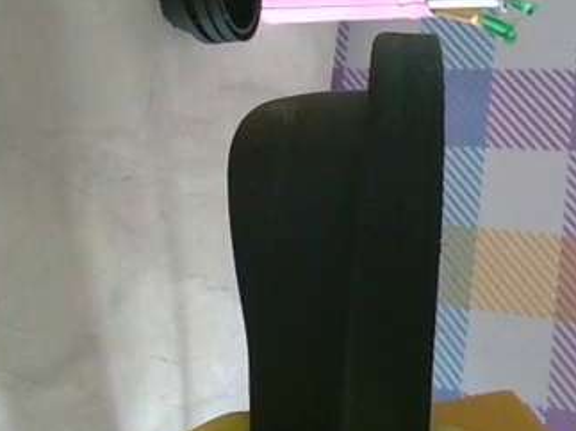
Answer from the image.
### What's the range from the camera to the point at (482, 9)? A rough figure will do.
Around 21 inches.

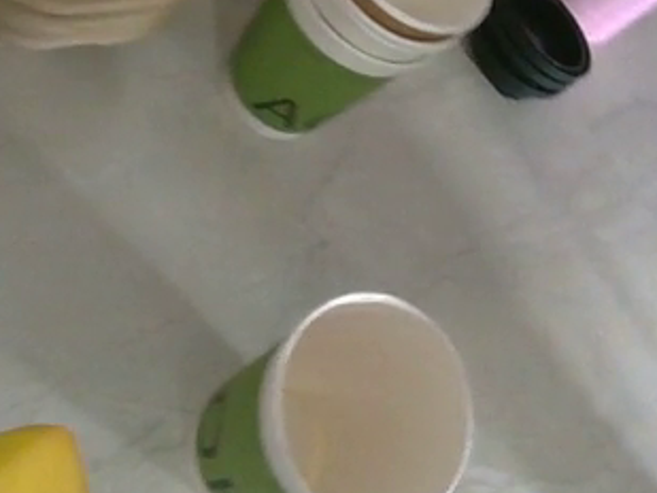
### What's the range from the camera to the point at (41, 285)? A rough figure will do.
Around 15 inches.

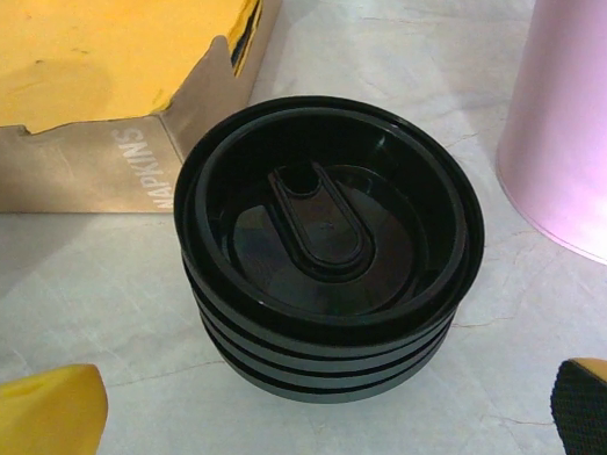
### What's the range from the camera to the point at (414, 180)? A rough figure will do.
Around 6 inches.

